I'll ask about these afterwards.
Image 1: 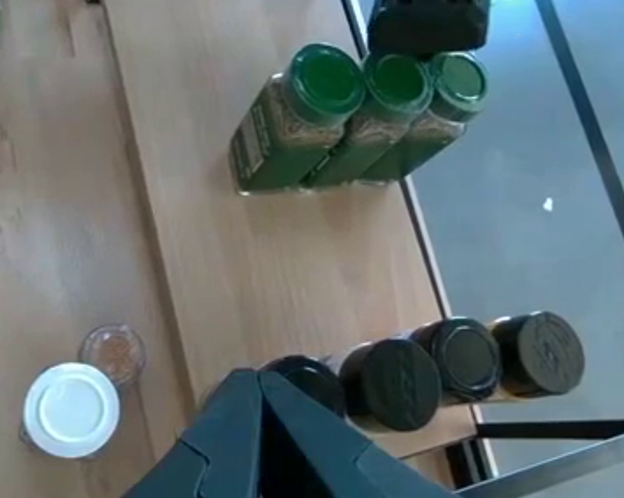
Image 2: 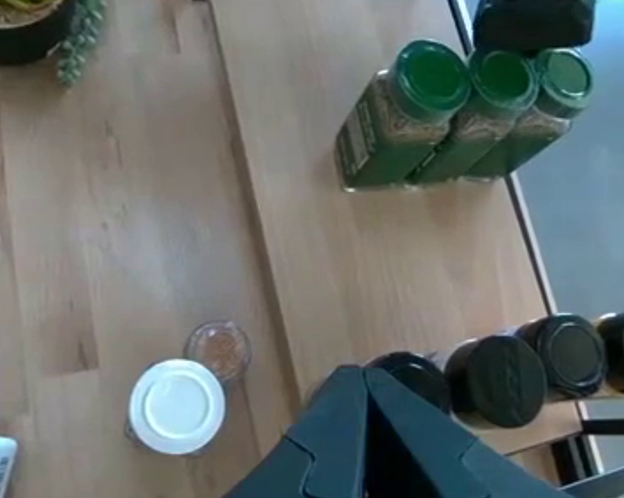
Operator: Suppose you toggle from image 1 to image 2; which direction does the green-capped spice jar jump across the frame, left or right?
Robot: right
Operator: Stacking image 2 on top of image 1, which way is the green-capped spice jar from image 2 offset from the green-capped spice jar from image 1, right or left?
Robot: right
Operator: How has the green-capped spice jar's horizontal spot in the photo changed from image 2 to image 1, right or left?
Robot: left
